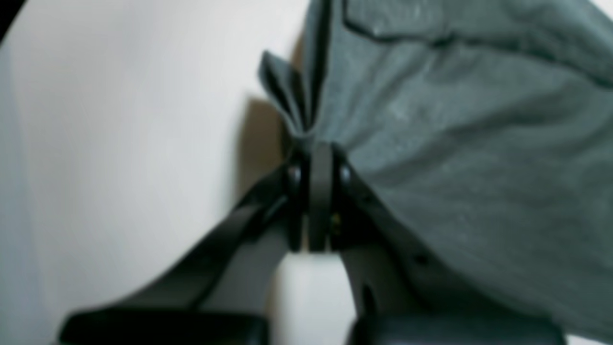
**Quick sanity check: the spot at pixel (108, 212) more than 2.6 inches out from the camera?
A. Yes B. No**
A.

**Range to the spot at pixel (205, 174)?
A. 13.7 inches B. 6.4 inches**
B.

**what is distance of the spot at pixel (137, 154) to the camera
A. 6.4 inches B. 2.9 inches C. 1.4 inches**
A.

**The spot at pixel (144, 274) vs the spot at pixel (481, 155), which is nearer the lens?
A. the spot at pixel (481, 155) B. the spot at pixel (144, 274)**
B.

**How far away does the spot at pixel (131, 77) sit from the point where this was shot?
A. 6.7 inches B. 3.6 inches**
A.

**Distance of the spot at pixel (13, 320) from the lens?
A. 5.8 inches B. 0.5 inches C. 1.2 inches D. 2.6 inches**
A.

